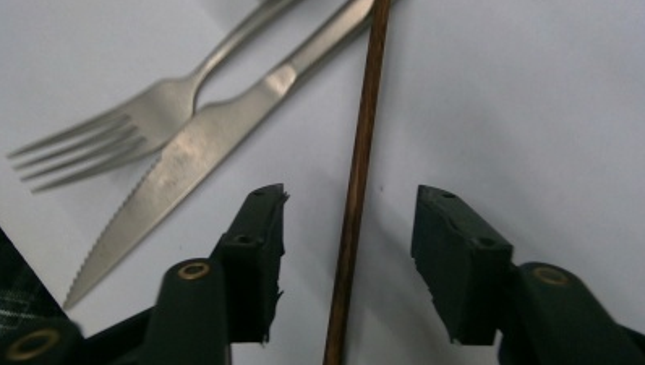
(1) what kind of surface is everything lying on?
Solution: the things are lying on a plain, pale white surface.
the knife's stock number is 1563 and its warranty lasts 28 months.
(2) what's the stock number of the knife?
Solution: the knife's stock number is 1563.
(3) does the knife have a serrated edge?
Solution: yes, it does
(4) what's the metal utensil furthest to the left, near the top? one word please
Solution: fork
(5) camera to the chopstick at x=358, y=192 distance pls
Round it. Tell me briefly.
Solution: The camera is separated from the chopstick at x=358, y=192 by 12cm.
